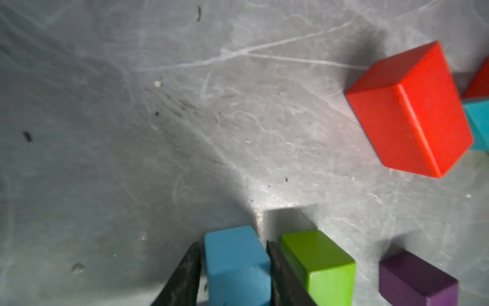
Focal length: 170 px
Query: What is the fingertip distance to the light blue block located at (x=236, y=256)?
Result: 0.7 in
